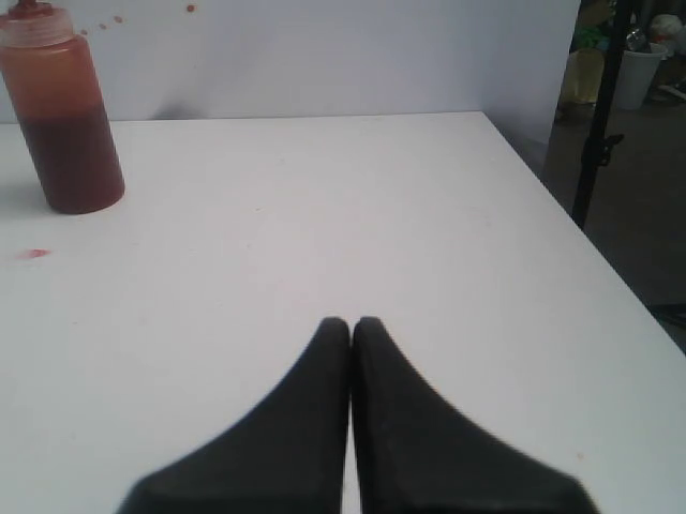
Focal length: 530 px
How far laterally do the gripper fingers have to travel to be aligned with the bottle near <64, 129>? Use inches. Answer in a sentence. The horizontal offset in the image from the tool tip to the bottle near <64, 129> is 9.3 in left.
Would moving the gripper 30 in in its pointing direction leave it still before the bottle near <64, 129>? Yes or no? No
